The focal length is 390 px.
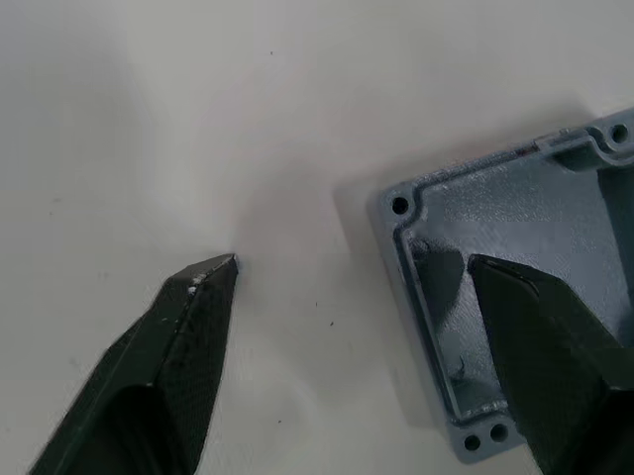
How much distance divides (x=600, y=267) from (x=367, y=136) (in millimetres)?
75

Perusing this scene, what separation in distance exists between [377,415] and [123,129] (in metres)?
0.099

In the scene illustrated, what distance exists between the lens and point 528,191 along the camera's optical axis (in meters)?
0.105

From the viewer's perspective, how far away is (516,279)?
0.078m

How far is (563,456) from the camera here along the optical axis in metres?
0.066

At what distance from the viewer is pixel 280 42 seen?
3.93 inches

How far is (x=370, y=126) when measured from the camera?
0.334 feet

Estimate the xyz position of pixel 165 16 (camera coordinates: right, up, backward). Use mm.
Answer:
(-38, 56, -97)

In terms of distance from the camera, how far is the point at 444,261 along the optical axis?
0.340 feet

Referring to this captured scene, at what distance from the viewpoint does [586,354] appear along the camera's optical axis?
0.198 ft

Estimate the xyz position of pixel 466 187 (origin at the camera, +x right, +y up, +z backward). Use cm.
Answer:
(3.9, 1.3, -10.4)

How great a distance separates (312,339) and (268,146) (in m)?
0.051

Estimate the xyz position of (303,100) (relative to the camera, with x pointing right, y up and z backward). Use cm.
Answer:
(-0.4, 3.5, -10.1)

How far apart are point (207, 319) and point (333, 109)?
61 millimetres

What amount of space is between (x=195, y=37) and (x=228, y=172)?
0.035m

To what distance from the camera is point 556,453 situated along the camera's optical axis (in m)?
0.067

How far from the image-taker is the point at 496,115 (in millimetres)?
104

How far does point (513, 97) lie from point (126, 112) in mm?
101
